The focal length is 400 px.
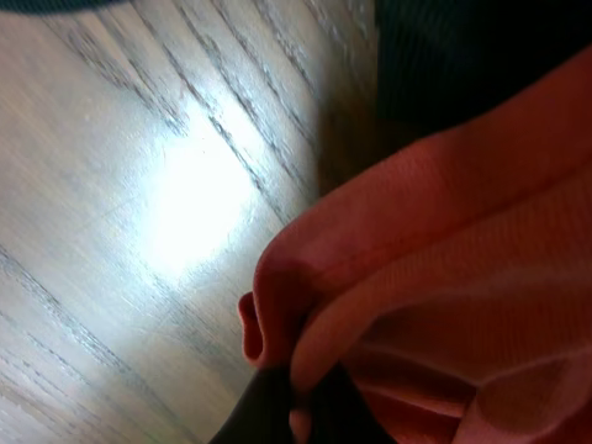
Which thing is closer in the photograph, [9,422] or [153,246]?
[153,246]

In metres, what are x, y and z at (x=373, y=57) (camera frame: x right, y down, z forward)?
(0.014, -0.030, 0.074)

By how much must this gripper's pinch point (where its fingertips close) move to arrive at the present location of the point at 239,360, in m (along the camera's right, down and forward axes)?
(-0.017, 0.006, 0.021)

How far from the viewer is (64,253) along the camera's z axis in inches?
4.15

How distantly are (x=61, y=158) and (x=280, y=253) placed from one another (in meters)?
0.058

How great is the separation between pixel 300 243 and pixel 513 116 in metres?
0.040

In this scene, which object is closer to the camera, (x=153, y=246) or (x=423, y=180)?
(x=423, y=180)

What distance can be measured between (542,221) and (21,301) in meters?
0.132

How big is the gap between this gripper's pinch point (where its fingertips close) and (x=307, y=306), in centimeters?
2.5

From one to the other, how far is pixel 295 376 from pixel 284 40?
6.1cm

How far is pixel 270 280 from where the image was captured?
0.076 meters

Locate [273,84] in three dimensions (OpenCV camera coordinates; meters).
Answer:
(-0.004, -0.027, 0.078)

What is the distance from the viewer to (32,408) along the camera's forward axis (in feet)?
0.465

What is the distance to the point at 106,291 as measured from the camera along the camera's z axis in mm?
110

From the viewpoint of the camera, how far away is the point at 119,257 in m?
0.104

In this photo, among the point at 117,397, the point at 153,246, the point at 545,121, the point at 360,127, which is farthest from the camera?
the point at 117,397

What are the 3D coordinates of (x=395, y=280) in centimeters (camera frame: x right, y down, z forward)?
(1.7, 1.0, 6.7)

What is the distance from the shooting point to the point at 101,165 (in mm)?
92

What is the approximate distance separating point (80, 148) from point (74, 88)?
13 millimetres

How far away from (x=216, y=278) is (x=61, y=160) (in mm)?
45

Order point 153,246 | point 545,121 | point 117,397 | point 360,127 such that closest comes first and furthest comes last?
point 545,121
point 360,127
point 153,246
point 117,397

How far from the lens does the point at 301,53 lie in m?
0.075

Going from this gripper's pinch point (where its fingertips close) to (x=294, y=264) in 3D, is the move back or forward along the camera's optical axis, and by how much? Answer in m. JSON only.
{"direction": "back", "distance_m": 0.021}

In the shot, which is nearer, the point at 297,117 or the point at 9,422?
the point at 297,117

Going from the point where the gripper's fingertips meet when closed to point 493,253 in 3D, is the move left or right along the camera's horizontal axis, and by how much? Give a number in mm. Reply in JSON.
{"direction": "right", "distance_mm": 31}

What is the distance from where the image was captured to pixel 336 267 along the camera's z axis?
72 mm

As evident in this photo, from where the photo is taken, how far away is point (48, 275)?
110 millimetres
